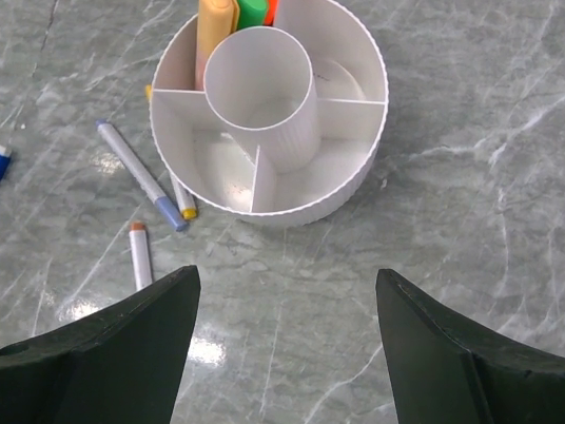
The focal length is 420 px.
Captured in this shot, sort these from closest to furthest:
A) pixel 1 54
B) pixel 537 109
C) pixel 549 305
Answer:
pixel 549 305
pixel 537 109
pixel 1 54

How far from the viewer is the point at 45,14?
1.332 feet

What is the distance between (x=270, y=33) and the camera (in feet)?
0.786

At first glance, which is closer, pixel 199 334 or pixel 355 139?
pixel 355 139

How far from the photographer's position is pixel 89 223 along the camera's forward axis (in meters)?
0.365

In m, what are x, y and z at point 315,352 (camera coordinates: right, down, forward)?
(0.026, 0.110, 0.320)

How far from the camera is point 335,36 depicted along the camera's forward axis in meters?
0.290

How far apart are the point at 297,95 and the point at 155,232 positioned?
16.4 cm

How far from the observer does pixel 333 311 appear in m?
0.323

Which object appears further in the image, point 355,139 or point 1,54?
point 1,54

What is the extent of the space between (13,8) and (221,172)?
11.28 inches

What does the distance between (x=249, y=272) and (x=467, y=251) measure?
6.83 inches

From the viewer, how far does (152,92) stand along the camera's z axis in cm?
26.8

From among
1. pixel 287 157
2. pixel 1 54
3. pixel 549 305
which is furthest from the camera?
pixel 1 54

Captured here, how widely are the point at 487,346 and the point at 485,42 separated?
33.8 cm

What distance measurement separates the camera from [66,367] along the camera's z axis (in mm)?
68

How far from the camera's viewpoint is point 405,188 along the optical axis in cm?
33.0

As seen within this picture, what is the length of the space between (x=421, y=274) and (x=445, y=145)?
10.7 cm

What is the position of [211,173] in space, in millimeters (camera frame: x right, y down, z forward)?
(-53, -29, 314)

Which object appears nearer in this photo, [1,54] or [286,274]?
[286,274]

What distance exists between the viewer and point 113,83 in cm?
38.4

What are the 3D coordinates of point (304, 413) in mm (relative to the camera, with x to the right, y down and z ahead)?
(17, 156, 314)

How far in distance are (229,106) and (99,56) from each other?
19.2cm
